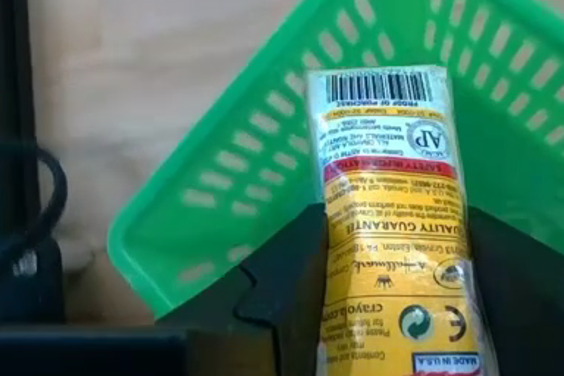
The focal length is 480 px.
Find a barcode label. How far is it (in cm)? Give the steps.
Location: (369, 85)
Opposite edges: (326, 86), (429, 86)
Apparent size = 429 - 326 = 103 px
True size ~ 2.3 cm
Distance from the camera = focal length * true size / apparent size = 480 * 2.3 / 103 = 10.7 cm
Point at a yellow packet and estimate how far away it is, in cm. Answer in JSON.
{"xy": [406, 347], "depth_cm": 8.0}
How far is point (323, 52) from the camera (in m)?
0.128
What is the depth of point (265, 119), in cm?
13.1
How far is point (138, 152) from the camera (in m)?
0.187
